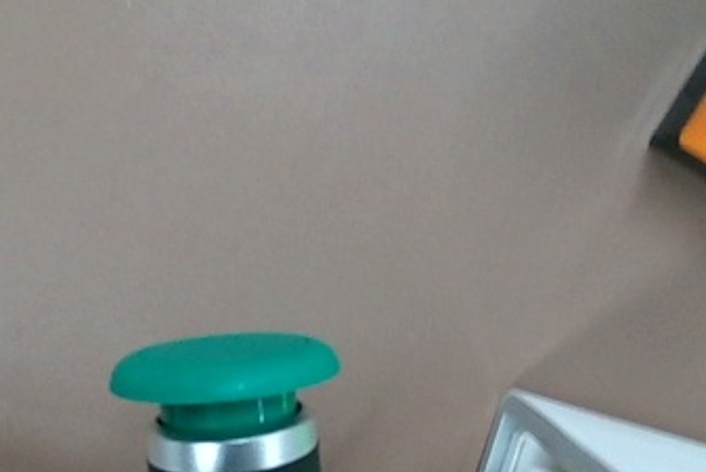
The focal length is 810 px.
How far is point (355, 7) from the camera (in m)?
0.378
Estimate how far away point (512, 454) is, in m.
0.386
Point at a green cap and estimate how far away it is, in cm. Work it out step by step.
Position in the image: (218, 387)
Edges: (121, 397), (332, 376)
Span in the image = √((332 − 121)² + (397 − 376)²) = 212 px
True span ≈ 3.7 cm
Distance = focal length × true span / span in the image = 810 × 3.7 / 212 = 14.1 cm
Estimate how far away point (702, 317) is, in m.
0.406
